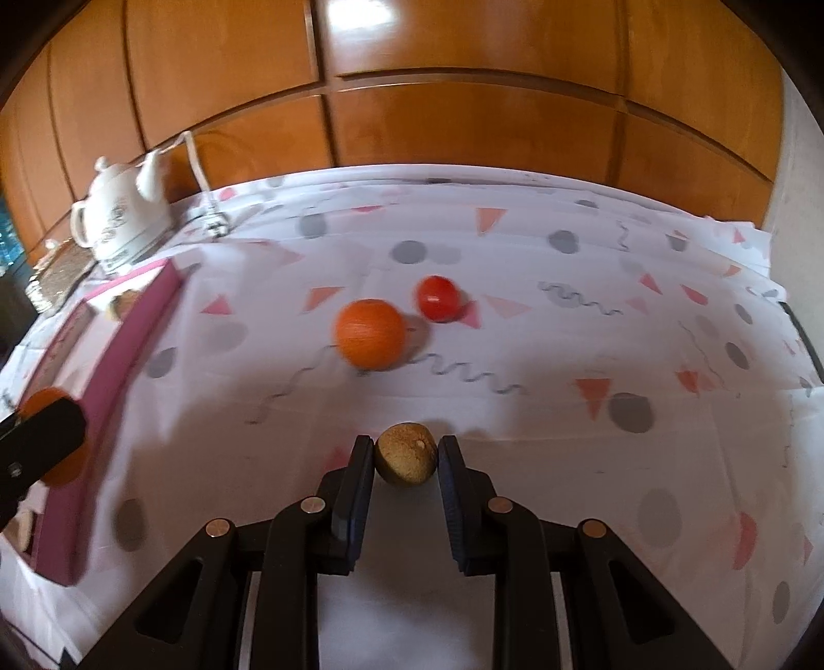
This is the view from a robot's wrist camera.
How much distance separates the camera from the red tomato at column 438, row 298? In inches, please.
7.3
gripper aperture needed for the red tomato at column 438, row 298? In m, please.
0.027
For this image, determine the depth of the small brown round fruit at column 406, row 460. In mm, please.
109
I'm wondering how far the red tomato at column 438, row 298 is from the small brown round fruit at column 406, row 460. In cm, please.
10.6
